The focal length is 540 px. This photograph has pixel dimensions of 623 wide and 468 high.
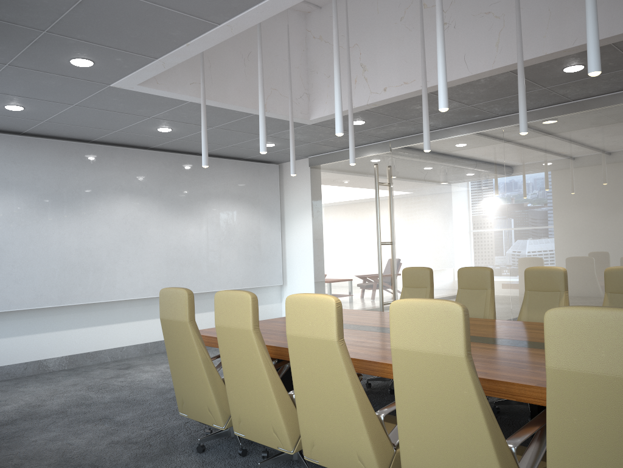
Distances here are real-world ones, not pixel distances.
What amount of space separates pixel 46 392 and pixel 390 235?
223 inches

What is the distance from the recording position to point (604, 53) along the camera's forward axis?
211 inches

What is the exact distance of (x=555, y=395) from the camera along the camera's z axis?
7.40 feet

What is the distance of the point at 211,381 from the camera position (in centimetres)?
425

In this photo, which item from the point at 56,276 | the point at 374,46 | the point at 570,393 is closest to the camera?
the point at 570,393

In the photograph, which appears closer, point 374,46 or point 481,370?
point 481,370

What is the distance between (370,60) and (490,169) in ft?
8.39

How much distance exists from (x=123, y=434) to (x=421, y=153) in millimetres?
6095

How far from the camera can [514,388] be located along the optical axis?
2.99m

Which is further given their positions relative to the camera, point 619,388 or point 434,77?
point 434,77

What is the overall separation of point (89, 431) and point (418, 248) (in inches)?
221

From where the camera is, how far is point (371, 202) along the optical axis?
958 cm

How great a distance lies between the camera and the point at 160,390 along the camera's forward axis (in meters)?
6.70

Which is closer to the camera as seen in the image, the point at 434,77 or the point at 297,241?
the point at 434,77

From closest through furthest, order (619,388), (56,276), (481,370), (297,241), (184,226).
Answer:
(619,388) < (481,370) < (56,276) < (184,226) < (297,241)

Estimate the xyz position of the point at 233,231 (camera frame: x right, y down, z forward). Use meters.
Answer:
(-1.48, -0.04, 10.28)

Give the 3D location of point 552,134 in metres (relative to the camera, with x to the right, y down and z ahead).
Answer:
(3.28, -1.36, 7.35)

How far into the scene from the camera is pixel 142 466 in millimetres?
4296

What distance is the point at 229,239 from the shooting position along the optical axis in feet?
33.4

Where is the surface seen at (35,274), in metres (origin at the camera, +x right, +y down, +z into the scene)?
(-3.96, 0.58, 7.75)

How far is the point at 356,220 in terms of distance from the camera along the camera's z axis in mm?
9821

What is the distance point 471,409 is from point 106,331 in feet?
24.1

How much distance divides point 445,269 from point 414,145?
2.09 metres
